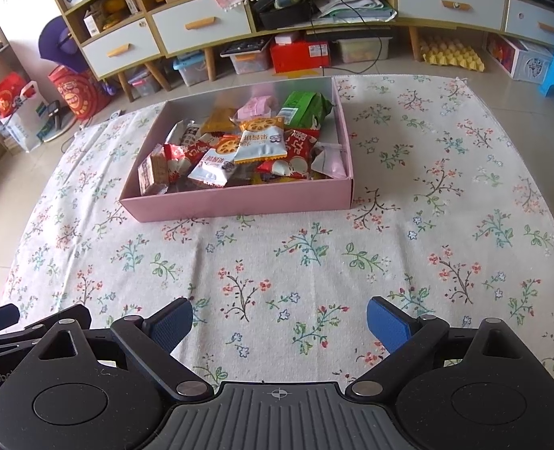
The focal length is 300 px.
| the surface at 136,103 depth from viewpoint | 1.225 m. |
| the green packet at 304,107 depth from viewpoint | 0.329 m. |
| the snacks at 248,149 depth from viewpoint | 0.275 m. |
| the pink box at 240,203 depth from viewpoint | 0.294 m. |
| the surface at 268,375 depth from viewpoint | 0.218 m. |
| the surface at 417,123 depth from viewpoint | 0.348 m. |
